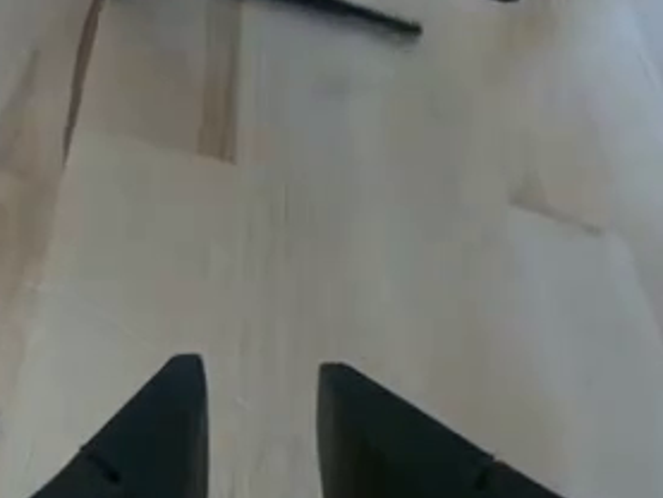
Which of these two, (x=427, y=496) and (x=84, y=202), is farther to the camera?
(x=84, y=202)

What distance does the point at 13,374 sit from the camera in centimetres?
14.0

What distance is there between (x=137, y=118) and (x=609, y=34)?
0.219m

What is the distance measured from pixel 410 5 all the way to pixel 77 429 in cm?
20.5

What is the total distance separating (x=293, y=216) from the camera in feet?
0.655

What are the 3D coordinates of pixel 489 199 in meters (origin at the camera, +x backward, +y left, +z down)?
(-0.239, -0.045, -0.014)

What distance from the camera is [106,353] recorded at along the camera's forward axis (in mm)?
152

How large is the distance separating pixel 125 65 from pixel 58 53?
0.018 m

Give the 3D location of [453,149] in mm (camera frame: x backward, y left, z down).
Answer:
(-247, -36, -30)

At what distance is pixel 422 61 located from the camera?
26.9 cm

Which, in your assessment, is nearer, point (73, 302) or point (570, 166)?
point (73, 302)

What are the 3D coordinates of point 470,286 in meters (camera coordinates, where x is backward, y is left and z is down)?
(-0.213, -0.035, 0.010)

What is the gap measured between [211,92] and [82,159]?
49 millimetres

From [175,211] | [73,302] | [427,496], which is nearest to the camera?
[427,496]

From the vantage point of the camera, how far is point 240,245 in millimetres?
186

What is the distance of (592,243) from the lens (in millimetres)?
248

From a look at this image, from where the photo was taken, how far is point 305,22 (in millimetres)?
254

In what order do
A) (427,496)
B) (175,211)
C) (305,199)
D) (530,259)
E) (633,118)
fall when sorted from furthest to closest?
(633,118) > (530,259) > (305,199) > (175,211) > (427,496)

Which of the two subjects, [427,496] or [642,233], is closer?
[427,496]

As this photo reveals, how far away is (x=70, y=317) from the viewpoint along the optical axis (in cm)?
15.3

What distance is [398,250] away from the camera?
0.685 feet

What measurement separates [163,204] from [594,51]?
0.209 meters

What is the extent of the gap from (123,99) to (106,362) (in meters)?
0.080
